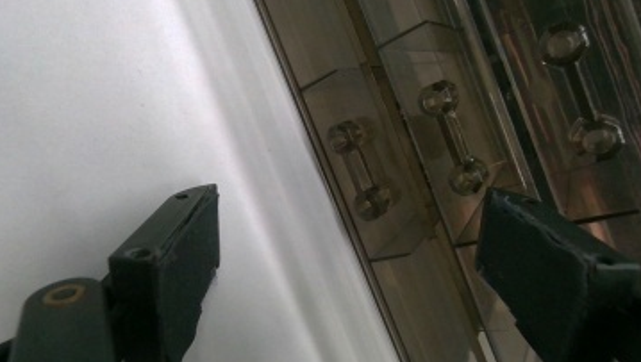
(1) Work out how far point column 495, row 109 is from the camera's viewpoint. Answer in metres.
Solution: Approximately 0.112 m
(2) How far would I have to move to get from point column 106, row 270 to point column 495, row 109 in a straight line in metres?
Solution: Approximately 0.109 m
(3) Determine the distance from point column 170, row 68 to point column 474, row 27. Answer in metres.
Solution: Approximately 0.087 m
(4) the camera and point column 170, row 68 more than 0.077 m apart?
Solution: Yes
